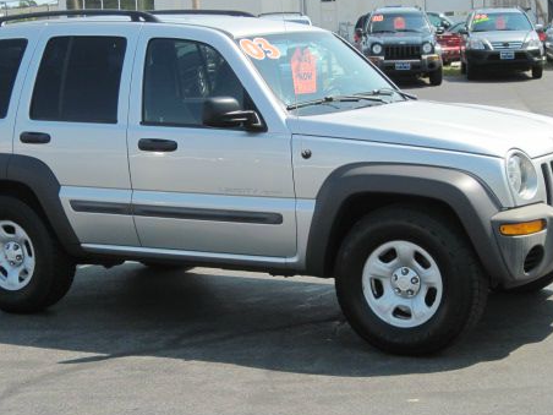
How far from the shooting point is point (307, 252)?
6503 millimetres

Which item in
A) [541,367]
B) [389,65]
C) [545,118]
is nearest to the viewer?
[541,367]

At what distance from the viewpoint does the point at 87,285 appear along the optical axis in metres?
8.70

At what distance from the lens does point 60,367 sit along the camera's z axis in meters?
6.47

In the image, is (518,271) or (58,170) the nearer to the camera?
(518,271)

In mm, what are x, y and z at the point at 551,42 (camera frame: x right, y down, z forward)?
(7529, -4528, 32016)

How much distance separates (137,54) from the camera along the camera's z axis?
23.3 feet

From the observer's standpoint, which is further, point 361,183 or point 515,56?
point 515,56

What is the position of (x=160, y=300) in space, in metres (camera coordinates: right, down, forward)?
(-0.80, 0.64, 8.07)

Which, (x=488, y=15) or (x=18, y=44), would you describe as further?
(x=488, y=15)

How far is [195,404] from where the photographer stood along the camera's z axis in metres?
5.68

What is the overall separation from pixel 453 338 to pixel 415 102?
1.78m

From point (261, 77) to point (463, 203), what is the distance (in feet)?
4.86

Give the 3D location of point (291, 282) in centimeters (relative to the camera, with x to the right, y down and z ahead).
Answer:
(11, 53, 837)

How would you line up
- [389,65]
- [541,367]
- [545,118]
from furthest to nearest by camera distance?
[389,65] → [545,118] → [541,367]

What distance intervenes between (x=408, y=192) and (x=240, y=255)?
3.80 ft

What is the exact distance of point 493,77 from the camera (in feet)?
96.3

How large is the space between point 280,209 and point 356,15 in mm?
54892

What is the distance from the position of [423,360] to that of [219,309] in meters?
1.84

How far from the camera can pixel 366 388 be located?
5.83 meters

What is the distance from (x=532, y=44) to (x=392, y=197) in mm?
21920

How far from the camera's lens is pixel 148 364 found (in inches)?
254

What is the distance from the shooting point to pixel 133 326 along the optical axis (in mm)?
7364
